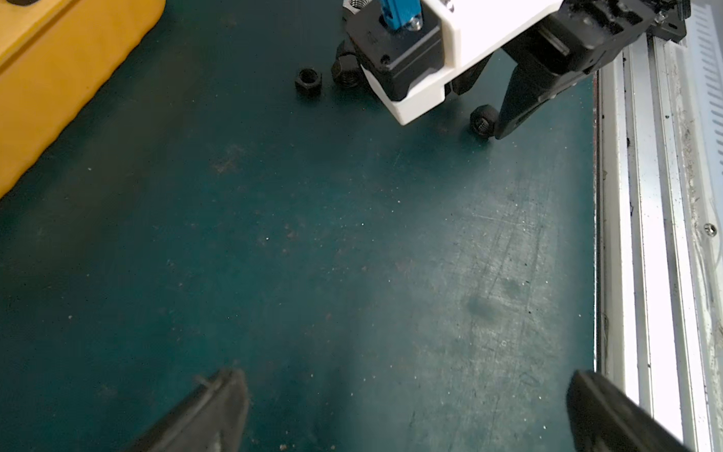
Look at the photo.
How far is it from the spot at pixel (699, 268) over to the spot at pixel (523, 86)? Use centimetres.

19

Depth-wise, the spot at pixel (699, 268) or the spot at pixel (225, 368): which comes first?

spot at pixel (225, 368)

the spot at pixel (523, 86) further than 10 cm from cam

yep

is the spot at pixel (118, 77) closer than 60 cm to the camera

yep

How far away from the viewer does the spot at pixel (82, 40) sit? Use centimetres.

20

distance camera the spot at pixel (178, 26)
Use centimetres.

25

